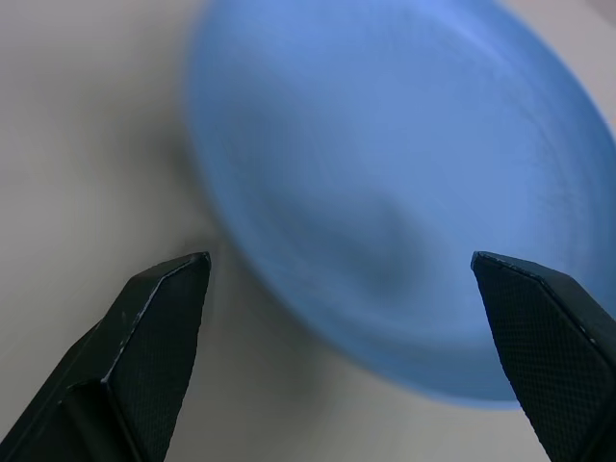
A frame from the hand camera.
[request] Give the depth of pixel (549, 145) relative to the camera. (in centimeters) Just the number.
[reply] 19.3
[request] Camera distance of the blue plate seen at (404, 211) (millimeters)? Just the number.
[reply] 143
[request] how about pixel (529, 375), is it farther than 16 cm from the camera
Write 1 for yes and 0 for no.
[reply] 0
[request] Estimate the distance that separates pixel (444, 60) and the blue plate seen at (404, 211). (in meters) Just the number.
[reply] 0.097
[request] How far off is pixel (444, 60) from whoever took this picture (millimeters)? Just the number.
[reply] 190
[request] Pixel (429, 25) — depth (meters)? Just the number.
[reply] 0.190
